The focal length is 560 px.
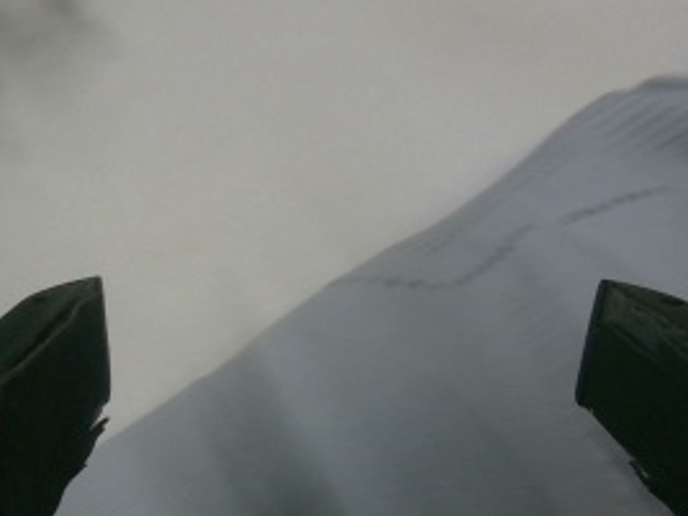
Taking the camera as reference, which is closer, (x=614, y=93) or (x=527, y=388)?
(x=527, y=388)

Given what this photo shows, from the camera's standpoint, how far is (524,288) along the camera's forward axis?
0.620ft

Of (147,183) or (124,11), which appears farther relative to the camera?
(124,11)

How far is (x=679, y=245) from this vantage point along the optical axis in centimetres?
20.3

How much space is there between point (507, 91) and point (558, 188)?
83mm

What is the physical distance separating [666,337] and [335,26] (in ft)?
0.920

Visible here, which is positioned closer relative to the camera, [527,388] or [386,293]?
[527,388]

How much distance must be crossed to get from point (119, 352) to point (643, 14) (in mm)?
308

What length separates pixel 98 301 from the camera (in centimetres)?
8.6

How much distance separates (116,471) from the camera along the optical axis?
16.7cm

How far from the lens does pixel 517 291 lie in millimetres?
188

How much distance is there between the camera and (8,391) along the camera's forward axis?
6.1 cm

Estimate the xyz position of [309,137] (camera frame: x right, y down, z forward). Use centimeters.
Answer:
(-1.7, -5.6, 26.3)

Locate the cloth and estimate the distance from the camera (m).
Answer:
[514, 394], 0.169 m

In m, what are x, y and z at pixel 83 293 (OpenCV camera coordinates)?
(-0.041, 0.006, 0.084)

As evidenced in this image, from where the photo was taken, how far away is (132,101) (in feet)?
0.933

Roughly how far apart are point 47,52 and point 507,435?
31.9 centimetres

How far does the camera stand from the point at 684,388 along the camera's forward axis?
0.248ft
